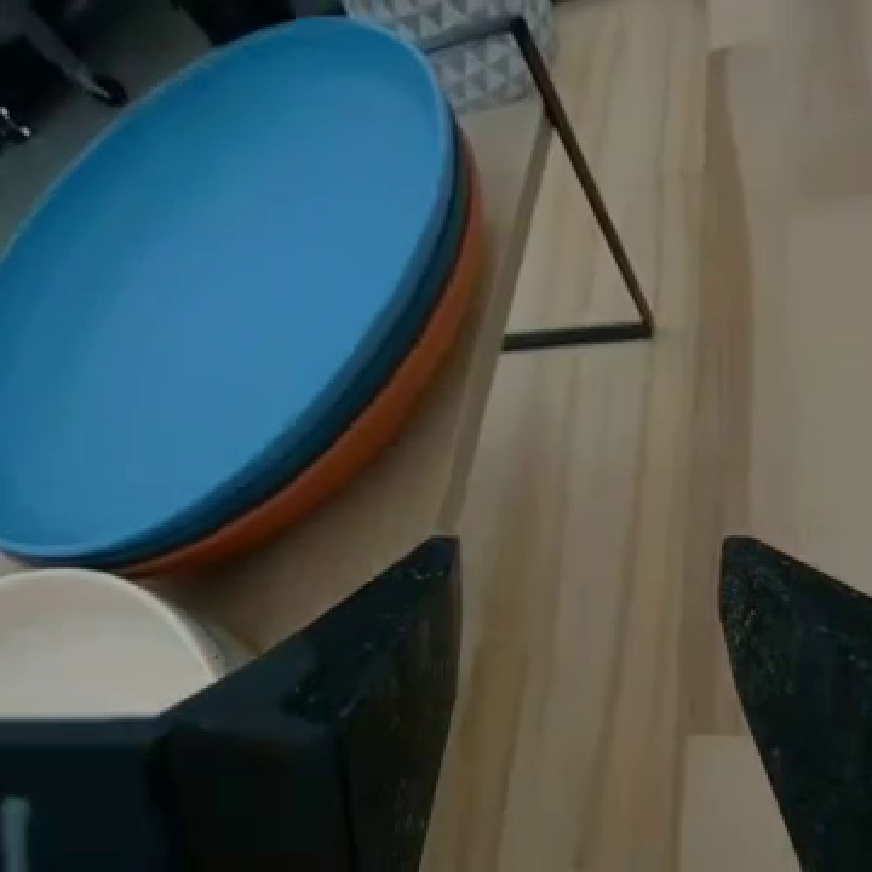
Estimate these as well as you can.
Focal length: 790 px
Input: The orange plate at 388,420 — how far ahead of the fingertips along the approach axis?
[A] 5 centimetres
[B] 3 centimetres
[C] 10 centimetres
Output: C
Input: Does the orange plate at 388,420 appear on the left or right relative to the tool tip?
[A] right
[B] left
Output: B
